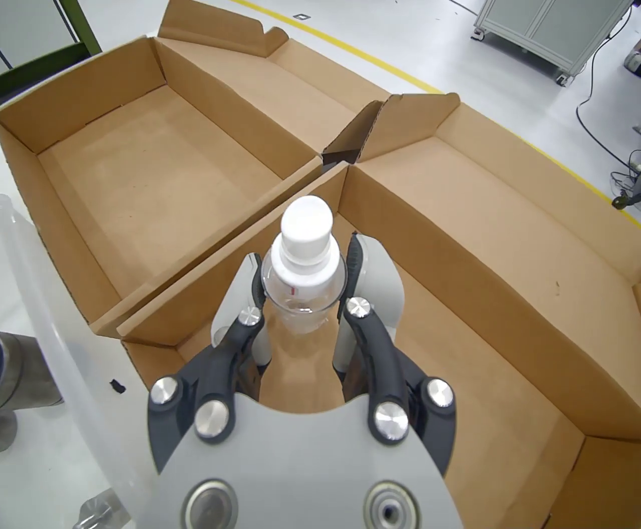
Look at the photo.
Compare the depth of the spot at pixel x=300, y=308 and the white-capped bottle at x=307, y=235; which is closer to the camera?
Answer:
It looks like the white-capped bottle at x=307, y=235 is nearer.
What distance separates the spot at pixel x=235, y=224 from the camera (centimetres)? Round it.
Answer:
Roughly 18 cm.
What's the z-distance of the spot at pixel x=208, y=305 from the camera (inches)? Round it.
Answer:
The camera is 8 in from the spot at pixel x=208, y=305.
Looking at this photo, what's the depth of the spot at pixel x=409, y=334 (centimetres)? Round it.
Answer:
21 cm from the camera.
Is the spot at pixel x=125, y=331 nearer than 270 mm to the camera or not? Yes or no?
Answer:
Yes
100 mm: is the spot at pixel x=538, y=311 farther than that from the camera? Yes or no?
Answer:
Yes
